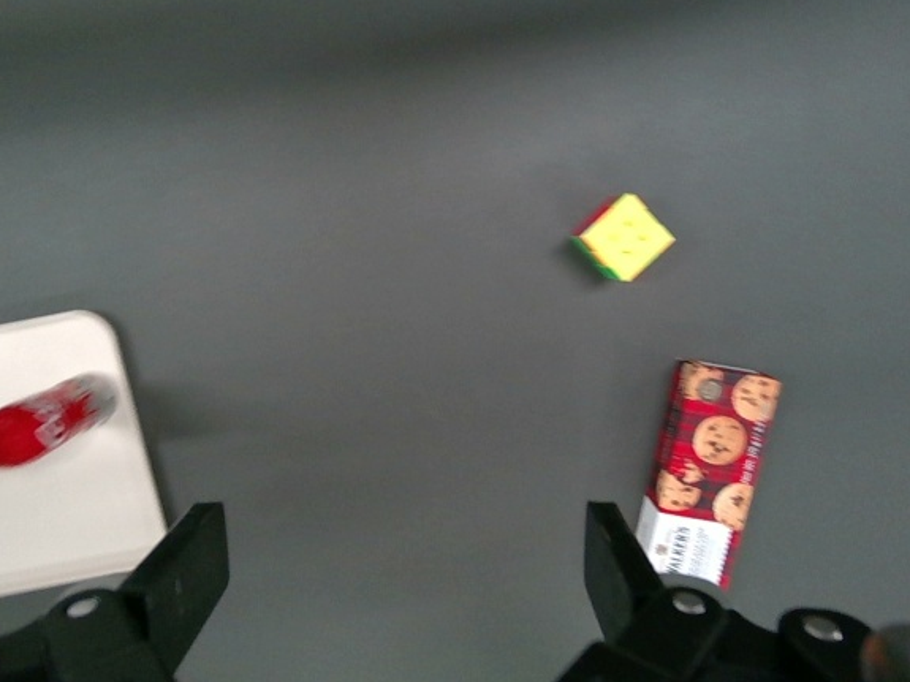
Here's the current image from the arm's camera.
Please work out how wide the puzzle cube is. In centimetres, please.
6.4
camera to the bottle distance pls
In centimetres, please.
48.1
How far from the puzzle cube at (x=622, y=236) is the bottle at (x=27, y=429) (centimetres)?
51.6
